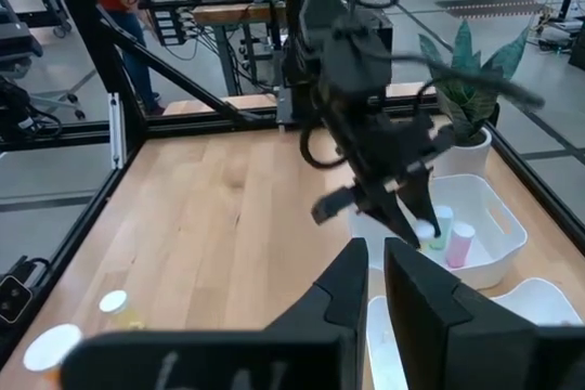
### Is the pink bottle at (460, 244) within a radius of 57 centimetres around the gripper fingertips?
yes

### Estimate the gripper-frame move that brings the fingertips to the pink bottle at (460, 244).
13.2 centimetres right; 15.5 centimetres down; 28.7 centimetres forward

